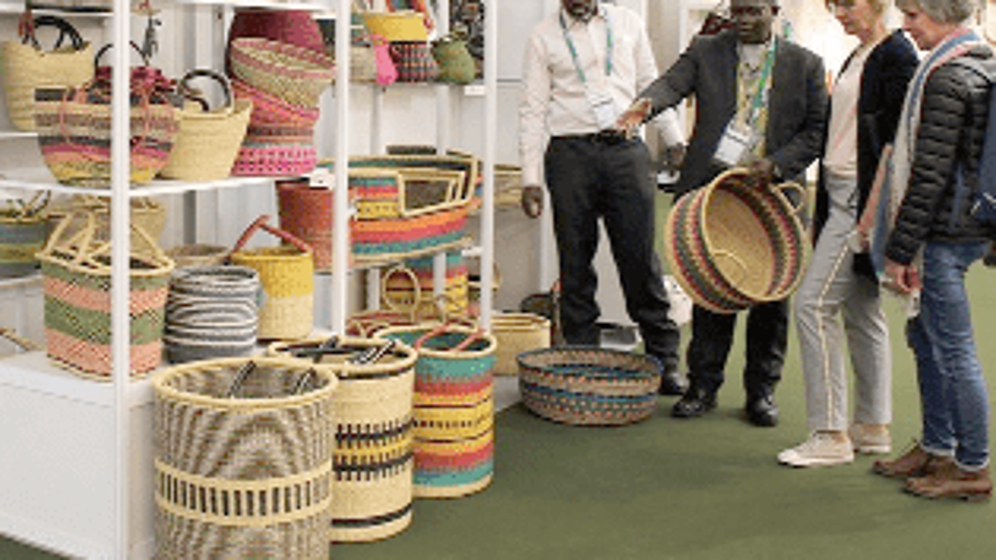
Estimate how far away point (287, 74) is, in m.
4.266
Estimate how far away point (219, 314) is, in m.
3.990
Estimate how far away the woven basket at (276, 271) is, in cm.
441.0
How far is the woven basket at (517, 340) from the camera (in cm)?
588.7
